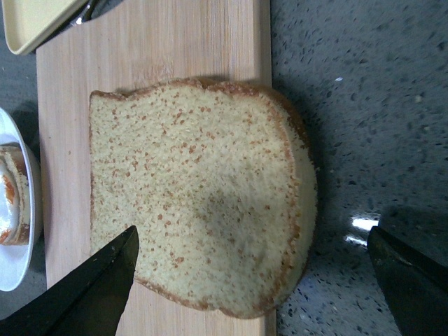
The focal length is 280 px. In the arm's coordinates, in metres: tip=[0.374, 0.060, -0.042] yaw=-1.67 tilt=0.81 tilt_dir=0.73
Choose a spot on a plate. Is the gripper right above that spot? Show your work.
Plate: pixel (15, 257)
Going straight down, the gripper lands at: (257, 230)
Gap right in the image ≈ -0.291 m
Gap up in the image ≈ -0.073 m
Image right, in the arm's axes = (cos(yaw), sin(yaw)) = (cos(-1.67), sin(-1.67)) = (-0.099, -0.995)
Image up, in the arm's axes = (-sin(yaw), cos(yaw)) = (0.995, -0.099)
Move = gap right × image right + gap up × image up = -0.291 × (-0.099, -0.995) + (-0.073) × (0.995, -0.099) = (-0.044, 0.297) m
Goal = tip + move = (0.374, 0.060) + (-0.044, 0.297) = (0.330, 0.357) m
Length of the move = √((-0.044)² + 0.297²) = 0.300 m
Lined up (within 0.02 m)? 0.300 ≥ 0.02, so no
